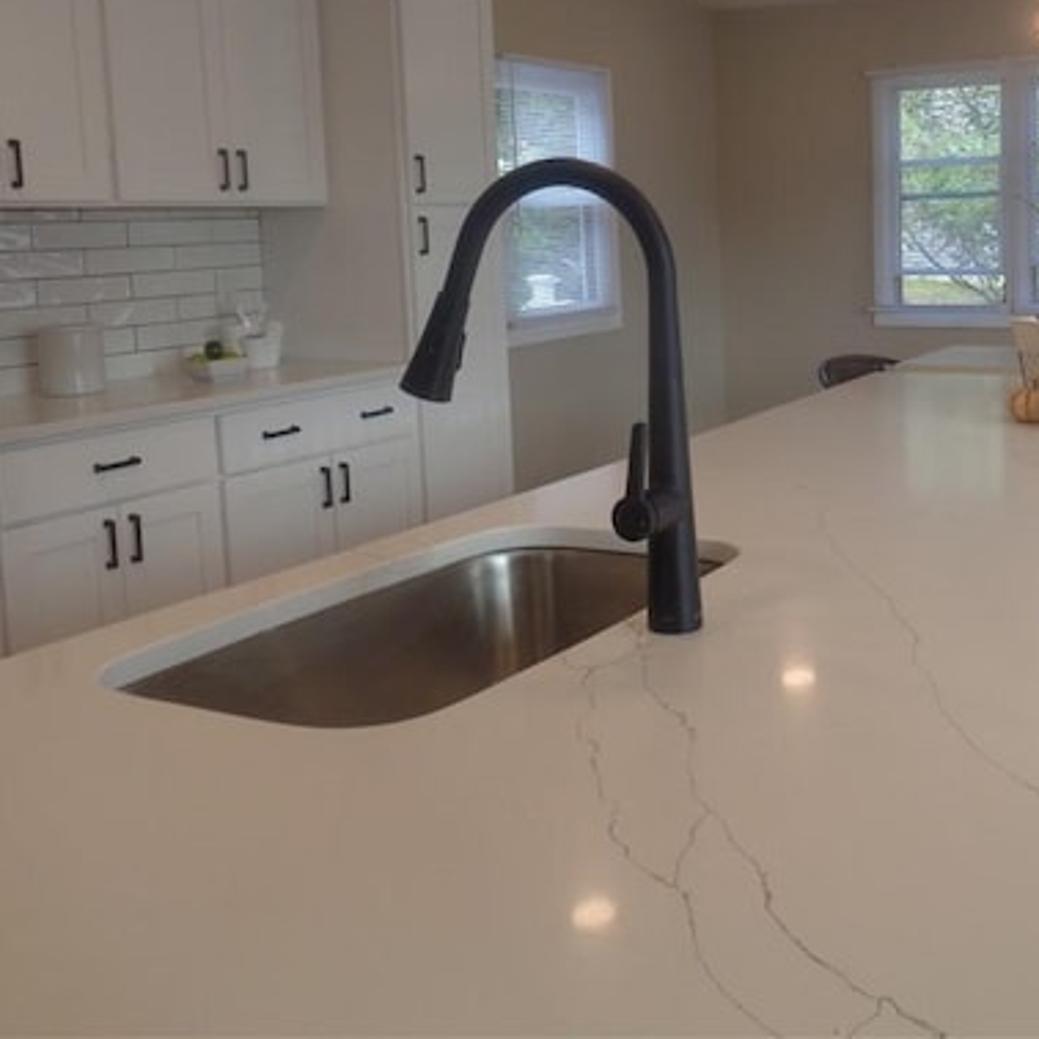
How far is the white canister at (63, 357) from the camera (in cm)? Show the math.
Opposite edges: (31, 361), (105, 361)
Physical size ≈ 19.7 cm
Size in the image = 105 − 31 = 74 px
Focal length ≈ 1280 px
Distance from the camera = focal length × physical size ÷ size in the image = 1280 × 19.7 ÷ 74 = 340.8 cm
